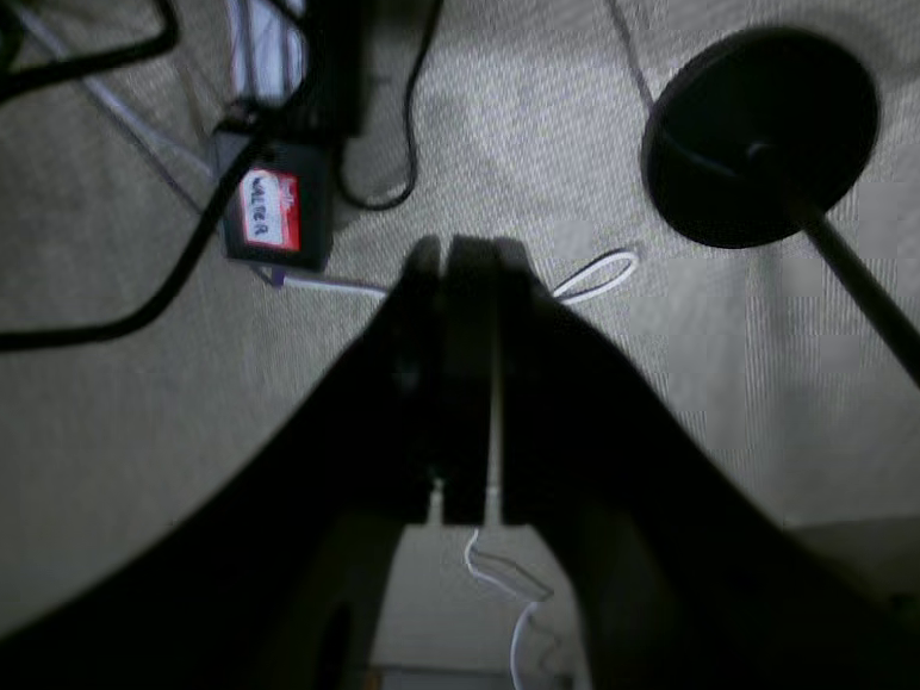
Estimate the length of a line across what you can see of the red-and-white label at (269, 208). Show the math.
True span ≈ 6.8 cm
Endpoints: (268, 170), (271, 246)
Span in pixels = sqrt((271 - 268)^2 + (246 - 170)^2) = 76 px
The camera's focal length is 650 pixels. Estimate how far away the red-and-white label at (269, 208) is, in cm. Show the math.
Depth = focal length * true span / span in pixels = 650 * 6.8 / 76 = 58.2 cm
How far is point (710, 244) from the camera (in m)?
0.679
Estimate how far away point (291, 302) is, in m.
0.752
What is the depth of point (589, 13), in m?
0.550
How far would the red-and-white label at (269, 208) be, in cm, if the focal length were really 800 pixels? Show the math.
Depth = focal length * true span / span in pixels = 800 * 6.8 / 76 = 71.6 cm
